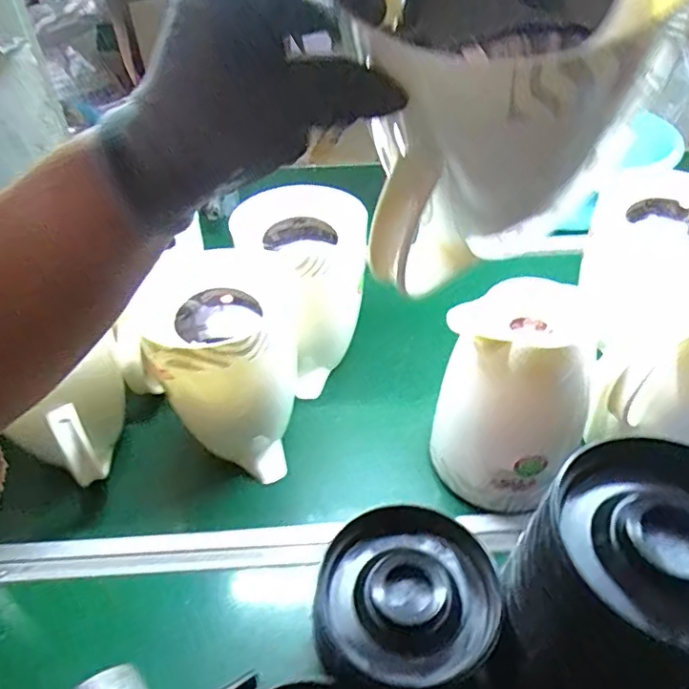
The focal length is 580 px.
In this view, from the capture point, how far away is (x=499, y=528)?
641 millimetres

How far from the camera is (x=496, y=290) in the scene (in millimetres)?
575

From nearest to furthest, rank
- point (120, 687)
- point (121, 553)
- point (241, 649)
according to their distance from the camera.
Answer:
1. point (120, 687)
2. point (241, 649)
3. point (121, 553)

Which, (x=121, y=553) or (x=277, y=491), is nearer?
(x=121, y=553)

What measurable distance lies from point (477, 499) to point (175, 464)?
1.176 ft

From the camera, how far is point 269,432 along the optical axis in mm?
714

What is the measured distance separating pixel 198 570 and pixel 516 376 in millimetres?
389

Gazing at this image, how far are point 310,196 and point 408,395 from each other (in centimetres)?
29.1

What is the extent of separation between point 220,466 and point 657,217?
0.641 m

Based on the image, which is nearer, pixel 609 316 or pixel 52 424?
pixel 52 424

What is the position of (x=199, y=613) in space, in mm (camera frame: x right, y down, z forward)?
(-149, 277, 598)

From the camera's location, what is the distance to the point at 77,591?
0.608 m

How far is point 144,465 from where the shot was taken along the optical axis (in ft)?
2.295

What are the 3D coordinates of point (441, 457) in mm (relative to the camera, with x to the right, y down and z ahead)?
(113, 132, 677)

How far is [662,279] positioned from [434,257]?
0.471m

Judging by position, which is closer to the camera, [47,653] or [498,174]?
[498,174]

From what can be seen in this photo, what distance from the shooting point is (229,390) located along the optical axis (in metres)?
0.611

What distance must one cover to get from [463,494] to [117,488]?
15.70 inches

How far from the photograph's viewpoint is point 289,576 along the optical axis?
61.5 cm

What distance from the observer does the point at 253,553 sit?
0.630m

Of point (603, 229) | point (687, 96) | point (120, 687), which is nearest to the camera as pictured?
point (120, 687)

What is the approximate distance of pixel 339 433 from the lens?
2.426 ft

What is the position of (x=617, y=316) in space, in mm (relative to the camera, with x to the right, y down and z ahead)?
(324, -33, 689)
